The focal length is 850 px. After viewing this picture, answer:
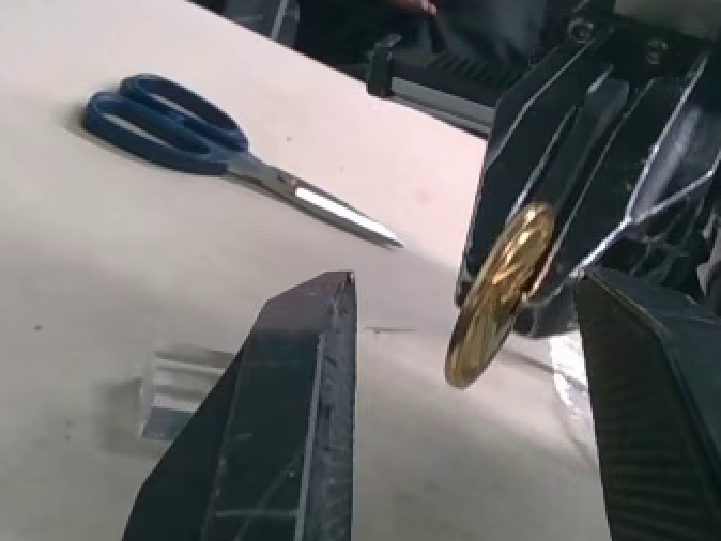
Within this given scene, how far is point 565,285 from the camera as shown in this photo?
9.8 cm

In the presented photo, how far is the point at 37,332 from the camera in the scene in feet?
0.95

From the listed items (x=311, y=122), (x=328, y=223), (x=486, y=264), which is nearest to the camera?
(x=486, y=264)

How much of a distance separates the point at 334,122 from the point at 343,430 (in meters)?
0.48

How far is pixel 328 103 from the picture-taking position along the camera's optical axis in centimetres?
56.9

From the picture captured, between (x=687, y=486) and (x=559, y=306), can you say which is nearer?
(x=687, y=486)

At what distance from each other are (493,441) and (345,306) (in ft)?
0.88

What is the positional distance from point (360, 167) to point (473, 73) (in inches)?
12.61

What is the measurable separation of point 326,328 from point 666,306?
3.2 centimetres

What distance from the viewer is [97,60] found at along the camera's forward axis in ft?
1.57

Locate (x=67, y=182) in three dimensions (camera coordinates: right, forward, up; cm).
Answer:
(-12.7, 37.0, 3.8)

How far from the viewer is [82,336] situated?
297 millimetres

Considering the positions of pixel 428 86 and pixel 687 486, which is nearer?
pixel 687 486

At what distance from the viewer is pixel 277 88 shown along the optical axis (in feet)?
1.81

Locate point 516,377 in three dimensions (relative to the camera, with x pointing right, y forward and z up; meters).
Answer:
(0.073, 0.393, -0.050)

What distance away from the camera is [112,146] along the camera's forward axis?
411 mm

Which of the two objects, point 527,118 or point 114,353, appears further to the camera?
point 114,353

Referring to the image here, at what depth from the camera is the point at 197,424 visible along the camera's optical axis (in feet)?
0.23

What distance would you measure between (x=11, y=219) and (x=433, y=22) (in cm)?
80.7

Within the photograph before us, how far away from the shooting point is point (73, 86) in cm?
44.2

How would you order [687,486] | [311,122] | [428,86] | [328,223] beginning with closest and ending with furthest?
1. [687,486]
2. [428,86]
3. [328,223]
4. [311,122]

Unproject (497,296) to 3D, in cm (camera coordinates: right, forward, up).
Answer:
(1.5, 9.4, -0.3)

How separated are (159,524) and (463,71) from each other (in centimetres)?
14.2
